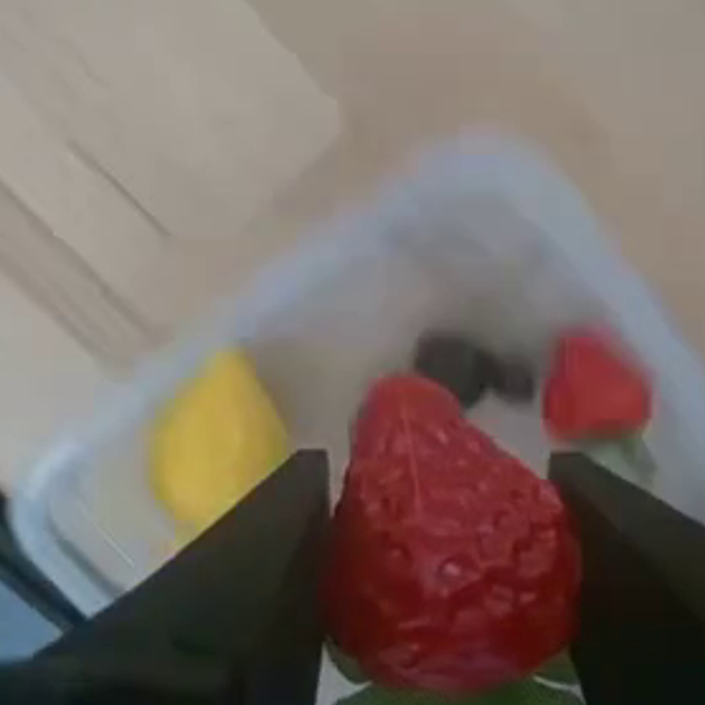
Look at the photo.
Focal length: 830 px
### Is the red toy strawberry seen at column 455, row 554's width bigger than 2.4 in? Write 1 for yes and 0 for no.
0

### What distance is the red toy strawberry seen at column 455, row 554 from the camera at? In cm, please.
9

